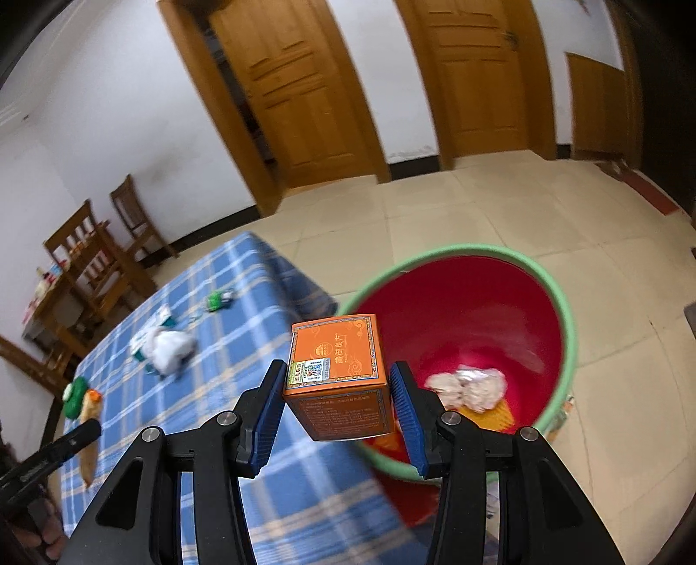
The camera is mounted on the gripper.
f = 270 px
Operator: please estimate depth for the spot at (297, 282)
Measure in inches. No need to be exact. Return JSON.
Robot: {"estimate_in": 22}
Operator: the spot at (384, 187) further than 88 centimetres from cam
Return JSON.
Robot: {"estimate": true}
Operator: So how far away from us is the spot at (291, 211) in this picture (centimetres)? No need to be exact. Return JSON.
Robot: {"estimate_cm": 185}
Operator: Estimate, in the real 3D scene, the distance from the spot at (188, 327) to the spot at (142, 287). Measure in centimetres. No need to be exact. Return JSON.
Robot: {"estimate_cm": 158}
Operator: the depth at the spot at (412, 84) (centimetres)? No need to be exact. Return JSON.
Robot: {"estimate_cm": 118}
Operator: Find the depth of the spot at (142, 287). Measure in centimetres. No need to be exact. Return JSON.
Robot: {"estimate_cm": 143}
